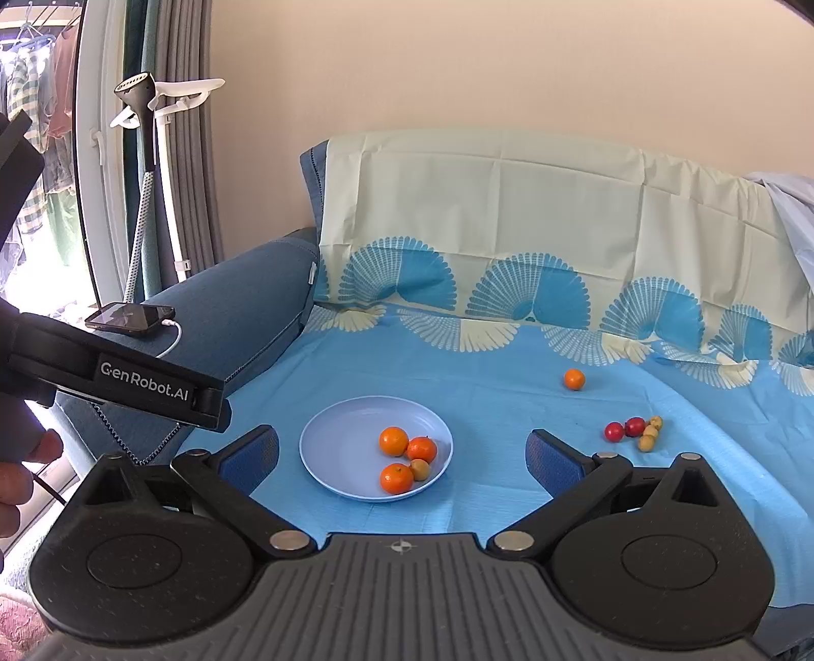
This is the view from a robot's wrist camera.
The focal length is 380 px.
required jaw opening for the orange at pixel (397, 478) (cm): 3.8
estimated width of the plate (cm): 19.4
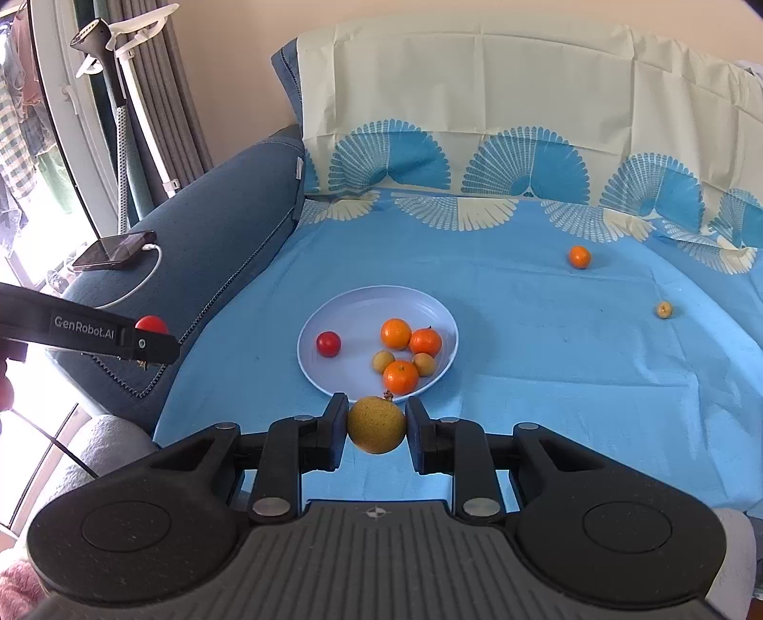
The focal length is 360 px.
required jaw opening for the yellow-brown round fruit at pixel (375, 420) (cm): 2.2
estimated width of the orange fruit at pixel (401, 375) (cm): 3.7
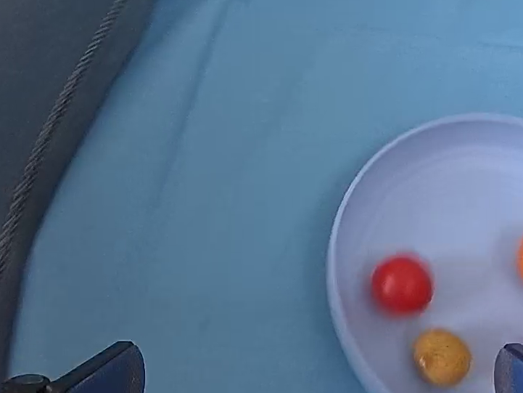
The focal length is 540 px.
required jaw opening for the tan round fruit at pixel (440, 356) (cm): 3.0
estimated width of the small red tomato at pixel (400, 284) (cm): 3.0
